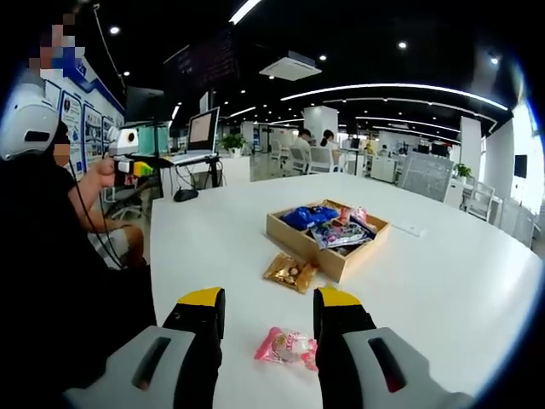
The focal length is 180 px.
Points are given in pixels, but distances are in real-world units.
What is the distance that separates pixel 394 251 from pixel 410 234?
0.12 meters

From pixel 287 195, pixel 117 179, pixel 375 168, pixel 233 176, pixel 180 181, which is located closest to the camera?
pixel 117 179

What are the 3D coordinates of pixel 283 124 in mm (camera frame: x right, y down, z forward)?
(409, -2526, 5042)

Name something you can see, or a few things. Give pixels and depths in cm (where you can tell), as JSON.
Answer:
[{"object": "pink candy packet", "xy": [286, 346], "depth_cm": 13.4}, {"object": "filled wooden tray", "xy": [327, 255], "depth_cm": 25.7}, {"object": "bench", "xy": [444, 282]}]

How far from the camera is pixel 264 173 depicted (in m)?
4.50

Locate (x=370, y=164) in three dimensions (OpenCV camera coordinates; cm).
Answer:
(297.1, -127.2, 461.3)

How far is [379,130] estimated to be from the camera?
4572 mm

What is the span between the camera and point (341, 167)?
10.872 ft

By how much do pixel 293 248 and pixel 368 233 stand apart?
0.458 feet

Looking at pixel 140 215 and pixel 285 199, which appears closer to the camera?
pixel 285 199

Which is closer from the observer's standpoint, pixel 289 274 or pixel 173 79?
pixel 289 274

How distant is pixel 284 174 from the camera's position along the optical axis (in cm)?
422.2

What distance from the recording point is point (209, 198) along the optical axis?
2.065 ft

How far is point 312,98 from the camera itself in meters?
4.65

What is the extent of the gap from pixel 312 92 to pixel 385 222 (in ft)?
15.93

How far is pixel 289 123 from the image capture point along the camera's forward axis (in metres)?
5.03

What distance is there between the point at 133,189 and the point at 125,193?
16.7cm

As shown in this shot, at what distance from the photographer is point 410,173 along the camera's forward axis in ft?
3.34
